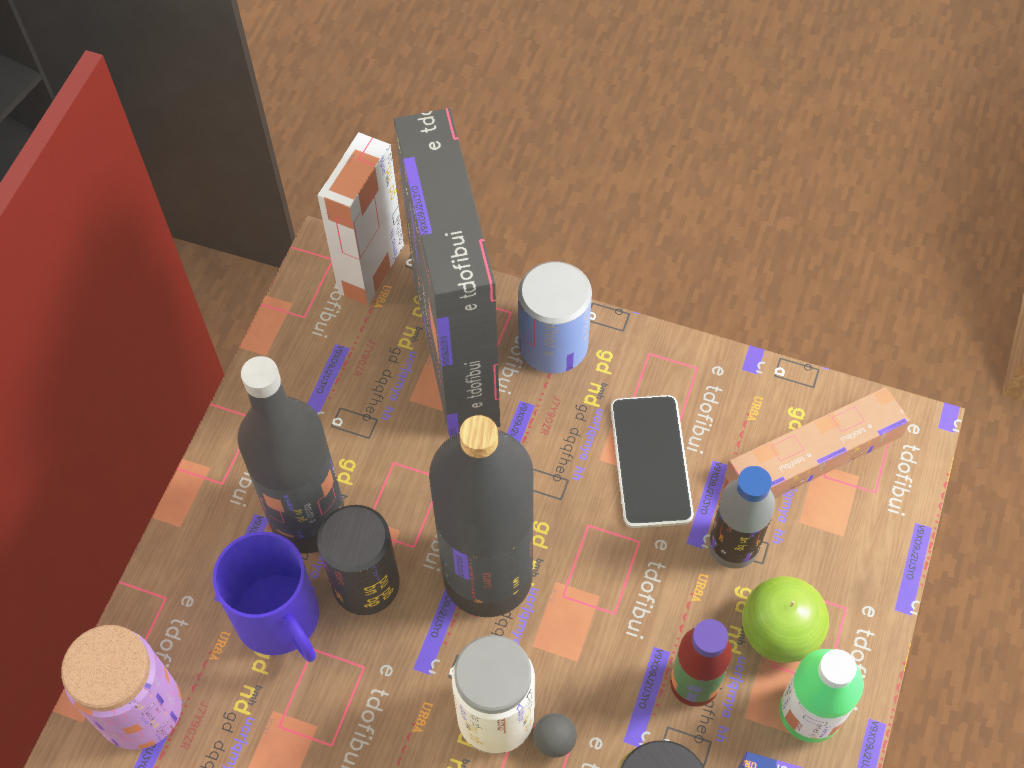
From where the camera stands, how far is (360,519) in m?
1.311

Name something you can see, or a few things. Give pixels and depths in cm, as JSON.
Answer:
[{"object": "can", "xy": [359, 559], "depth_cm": 129.2}]

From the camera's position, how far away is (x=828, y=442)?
1438 millimetres

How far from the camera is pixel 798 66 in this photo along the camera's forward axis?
114.24 inches

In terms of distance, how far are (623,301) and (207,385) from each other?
2.872 ft

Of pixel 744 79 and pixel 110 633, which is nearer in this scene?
pixel 110 633

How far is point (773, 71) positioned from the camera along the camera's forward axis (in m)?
2.896

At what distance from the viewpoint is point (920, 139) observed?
2811 millimetres

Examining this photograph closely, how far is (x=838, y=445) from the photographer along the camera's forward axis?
1436 millimetres

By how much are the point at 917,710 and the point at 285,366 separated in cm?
127.0

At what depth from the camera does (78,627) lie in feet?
6.163

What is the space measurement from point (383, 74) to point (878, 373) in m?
1.144

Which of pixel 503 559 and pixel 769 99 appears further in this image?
pixel 769 99

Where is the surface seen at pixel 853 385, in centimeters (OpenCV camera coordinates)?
(35.8, 0.2, 151.1)

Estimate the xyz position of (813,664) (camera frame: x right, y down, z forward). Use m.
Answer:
(0.262, 0.244, 1.252)

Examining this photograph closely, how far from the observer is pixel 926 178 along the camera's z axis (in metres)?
2.766

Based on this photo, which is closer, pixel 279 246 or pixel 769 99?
pixel 279 246

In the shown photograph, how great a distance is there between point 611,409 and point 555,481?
9.8 cm
